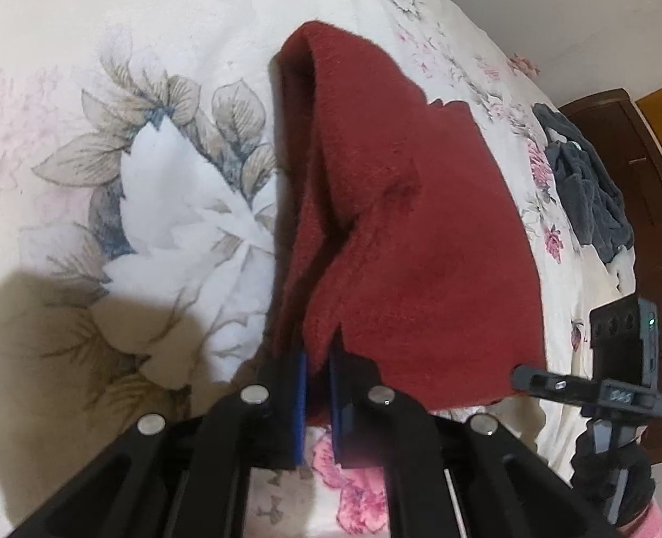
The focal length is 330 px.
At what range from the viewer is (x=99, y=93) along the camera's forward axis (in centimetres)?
10.7

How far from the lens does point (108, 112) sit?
10.8cm

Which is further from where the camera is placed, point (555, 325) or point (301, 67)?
point (555, 325)

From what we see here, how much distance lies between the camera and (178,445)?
65 mm

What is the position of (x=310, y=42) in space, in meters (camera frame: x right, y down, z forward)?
(-0.011, -0.133, 0.164)

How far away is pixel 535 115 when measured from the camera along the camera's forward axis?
3.137ft

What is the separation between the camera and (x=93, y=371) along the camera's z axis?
8.1cm

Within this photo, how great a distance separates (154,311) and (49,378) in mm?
45

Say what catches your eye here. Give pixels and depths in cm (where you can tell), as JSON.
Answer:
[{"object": "floral bed sheet", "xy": [44, 59]}, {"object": "dark red fleece garment", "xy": [401, 232]}, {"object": "dark wooden headboard", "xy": [649, 199]}, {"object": "dark grey garment", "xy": [584, 199], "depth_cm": 71.4}]

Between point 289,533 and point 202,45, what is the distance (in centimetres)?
25.9

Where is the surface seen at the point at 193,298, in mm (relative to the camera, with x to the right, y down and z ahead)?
(-49, 11, 113)

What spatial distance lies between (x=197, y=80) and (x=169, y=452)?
173 millimetres

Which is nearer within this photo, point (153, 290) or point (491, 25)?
point (153, 290)

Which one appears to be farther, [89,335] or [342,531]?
[342,531]

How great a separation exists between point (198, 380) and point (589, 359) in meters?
0.784

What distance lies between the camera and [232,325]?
0.118 meters

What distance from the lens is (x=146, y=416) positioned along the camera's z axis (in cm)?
6.7

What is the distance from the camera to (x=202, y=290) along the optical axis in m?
0.116
